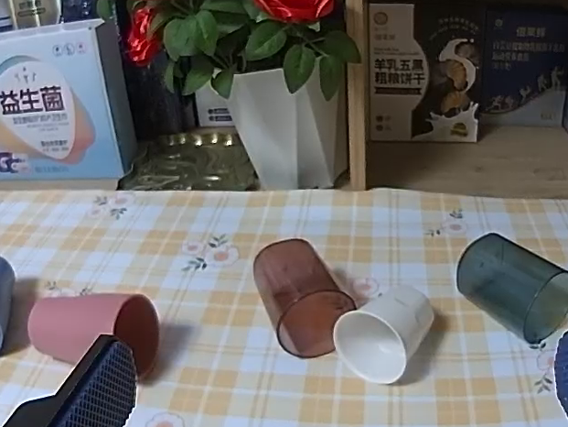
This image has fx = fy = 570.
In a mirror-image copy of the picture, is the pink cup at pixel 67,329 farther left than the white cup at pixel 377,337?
no
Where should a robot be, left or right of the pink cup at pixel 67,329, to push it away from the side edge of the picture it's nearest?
left
